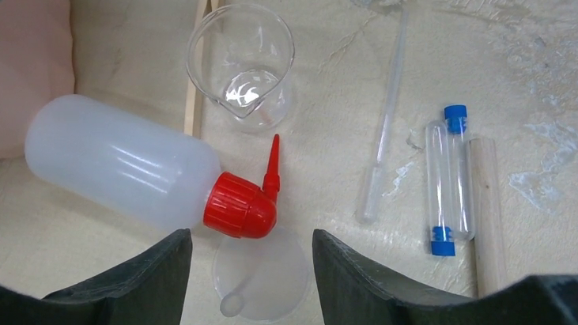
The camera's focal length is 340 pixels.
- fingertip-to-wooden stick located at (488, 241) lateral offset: 0.14 m right
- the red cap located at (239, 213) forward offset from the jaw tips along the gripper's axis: 0.03 m
